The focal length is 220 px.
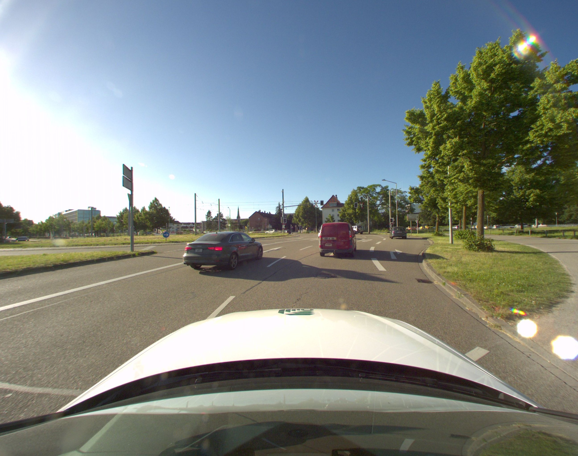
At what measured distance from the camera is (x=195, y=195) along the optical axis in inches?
1708

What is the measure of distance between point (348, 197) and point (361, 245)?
137 feet

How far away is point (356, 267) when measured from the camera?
830 cm

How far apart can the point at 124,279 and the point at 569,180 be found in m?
27.5

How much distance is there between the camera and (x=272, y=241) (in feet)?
74.8

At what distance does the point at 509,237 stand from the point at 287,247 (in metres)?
21.3

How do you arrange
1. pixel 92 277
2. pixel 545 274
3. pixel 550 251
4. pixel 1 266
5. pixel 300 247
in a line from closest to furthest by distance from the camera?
1. pixel 545 274
2. pixel 92 277
3. pixel 1 266
4. pixel 550 251
5. pixel 300 247

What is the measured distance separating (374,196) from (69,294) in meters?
61.7

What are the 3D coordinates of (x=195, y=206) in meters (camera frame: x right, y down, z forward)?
(-19.65, -4.05, 43.38)

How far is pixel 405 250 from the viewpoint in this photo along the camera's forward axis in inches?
531

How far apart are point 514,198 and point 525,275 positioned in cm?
2668

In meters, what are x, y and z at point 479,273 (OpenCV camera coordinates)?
(5.36, 1.34, 6.22)

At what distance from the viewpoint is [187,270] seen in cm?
781

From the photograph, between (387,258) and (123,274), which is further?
(387,258)

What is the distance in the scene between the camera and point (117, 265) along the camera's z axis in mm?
9046

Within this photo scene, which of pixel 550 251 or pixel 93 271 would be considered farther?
pixel 550 251

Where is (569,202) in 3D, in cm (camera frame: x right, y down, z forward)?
(2093, -178, 1637)

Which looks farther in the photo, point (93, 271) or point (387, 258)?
point (387, 258)

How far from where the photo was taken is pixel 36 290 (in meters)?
5.40

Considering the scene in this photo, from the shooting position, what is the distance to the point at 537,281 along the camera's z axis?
535 centimetres

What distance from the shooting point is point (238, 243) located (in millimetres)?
8504

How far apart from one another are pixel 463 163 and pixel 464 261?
488 cm

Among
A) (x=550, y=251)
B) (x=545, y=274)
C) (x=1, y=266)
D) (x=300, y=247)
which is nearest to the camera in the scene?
(x=545, y=274)
